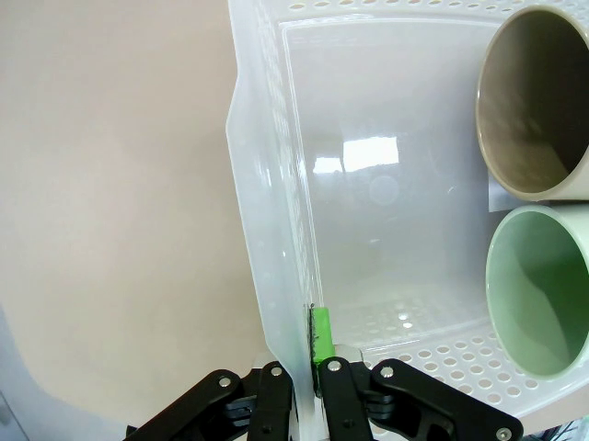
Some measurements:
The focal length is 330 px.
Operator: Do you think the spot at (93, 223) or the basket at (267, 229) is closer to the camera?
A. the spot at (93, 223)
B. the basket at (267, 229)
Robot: B.
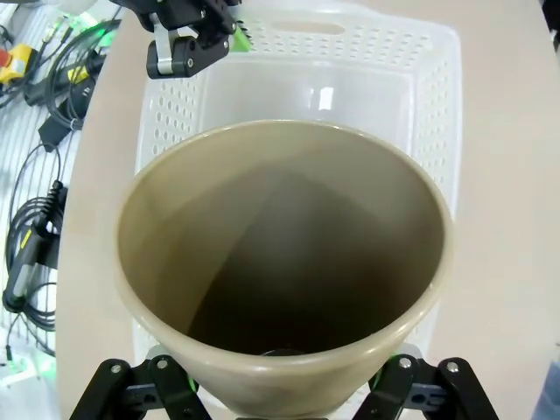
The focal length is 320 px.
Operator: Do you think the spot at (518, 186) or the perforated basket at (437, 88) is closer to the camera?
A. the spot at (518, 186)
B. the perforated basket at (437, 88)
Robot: B.
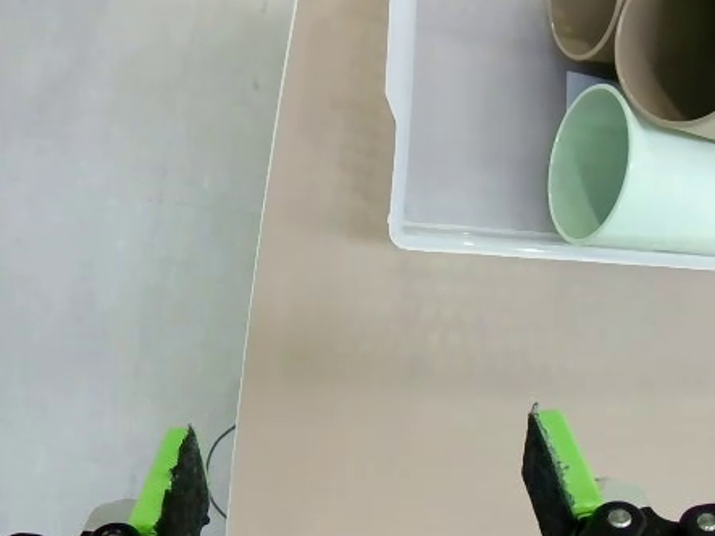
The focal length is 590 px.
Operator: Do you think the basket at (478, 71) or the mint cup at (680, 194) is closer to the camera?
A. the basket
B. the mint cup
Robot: B.
